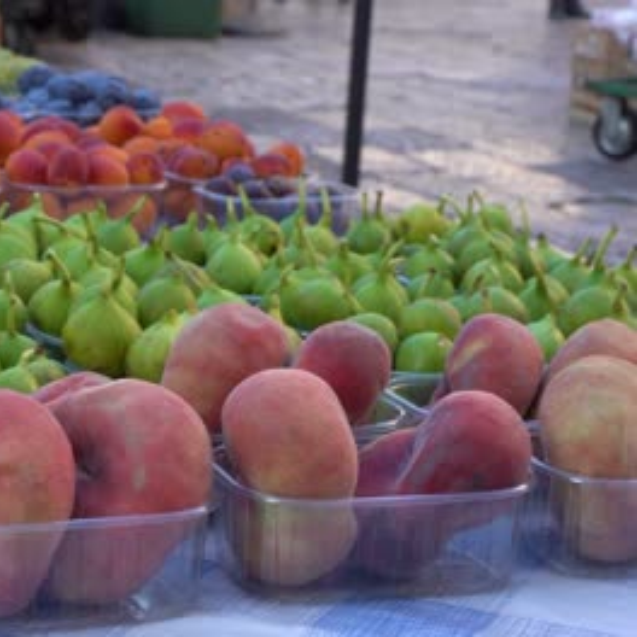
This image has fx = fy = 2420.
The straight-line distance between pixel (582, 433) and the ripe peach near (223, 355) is 0.21 meters.
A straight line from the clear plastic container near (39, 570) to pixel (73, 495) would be 0.04 meters long.
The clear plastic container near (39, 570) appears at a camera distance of 1.26 meters.
